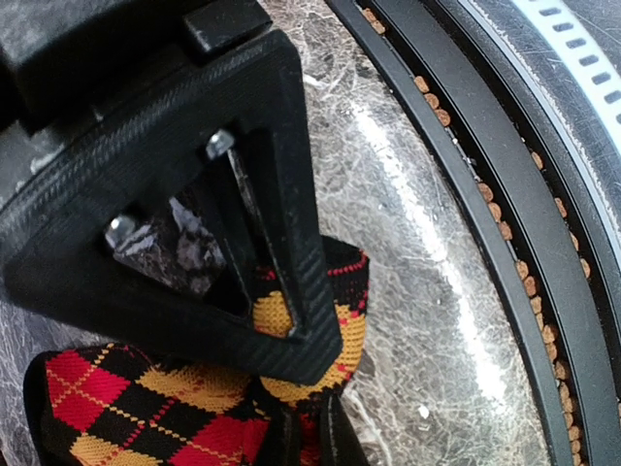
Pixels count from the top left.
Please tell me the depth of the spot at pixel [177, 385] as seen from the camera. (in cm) That's 11.0 centimetres.
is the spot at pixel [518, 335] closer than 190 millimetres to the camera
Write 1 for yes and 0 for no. 1
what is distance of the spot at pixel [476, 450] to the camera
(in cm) Maybe 9.5 centimetres.
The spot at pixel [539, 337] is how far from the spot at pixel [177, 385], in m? Around 0.137 metres.
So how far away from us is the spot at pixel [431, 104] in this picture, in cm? Approximately 12.2 centimetres.
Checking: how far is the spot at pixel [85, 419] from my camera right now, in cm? 10.6 centimetres, roughly.
